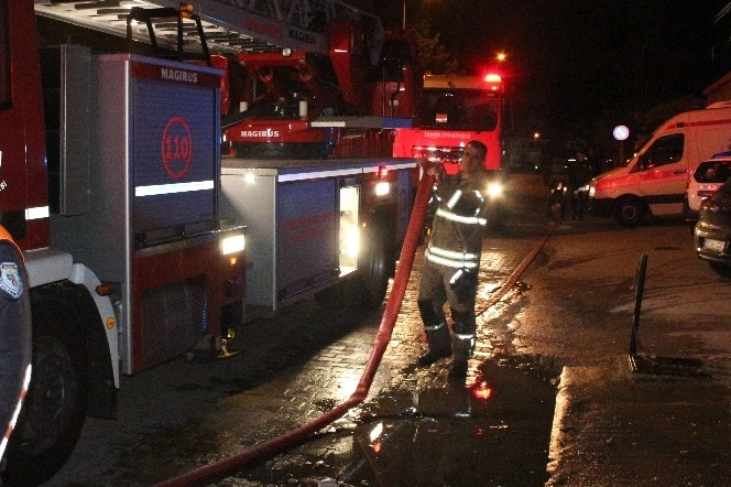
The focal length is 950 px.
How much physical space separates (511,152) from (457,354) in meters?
17.1

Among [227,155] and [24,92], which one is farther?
[227,155]

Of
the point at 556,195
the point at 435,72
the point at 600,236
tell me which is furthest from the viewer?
the point at 435,72

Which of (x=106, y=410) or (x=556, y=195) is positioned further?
(x=556, y=195)

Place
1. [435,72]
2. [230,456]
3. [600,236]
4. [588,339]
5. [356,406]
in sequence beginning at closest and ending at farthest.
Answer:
[230,456] → [356,406] → [588,339] → [600,236] → [435,72]

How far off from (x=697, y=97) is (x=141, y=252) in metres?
36.3

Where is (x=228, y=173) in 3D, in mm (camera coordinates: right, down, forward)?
(-1038, -530, 7166)

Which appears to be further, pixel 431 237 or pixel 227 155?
pixel 227 155

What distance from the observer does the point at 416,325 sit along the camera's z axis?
9.60 meters

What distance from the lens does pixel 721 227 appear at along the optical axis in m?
12.0

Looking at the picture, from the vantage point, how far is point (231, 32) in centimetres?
833

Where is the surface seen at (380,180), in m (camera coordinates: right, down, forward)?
(0.15, -0.66, 9.95)

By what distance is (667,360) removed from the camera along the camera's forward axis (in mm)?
7588

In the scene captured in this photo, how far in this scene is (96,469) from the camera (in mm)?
5312

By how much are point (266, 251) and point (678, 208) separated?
48.2 feet

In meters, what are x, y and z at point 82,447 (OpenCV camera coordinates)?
(-1.70, 1.22, 5.67)

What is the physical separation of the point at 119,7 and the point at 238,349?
3.16 metres

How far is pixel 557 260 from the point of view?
14963 mm

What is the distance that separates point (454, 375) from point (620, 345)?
2063mm

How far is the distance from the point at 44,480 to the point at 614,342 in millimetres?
5623

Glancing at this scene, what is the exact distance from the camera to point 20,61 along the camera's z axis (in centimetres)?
463

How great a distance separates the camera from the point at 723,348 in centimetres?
828

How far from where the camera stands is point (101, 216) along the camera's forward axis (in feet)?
17.6
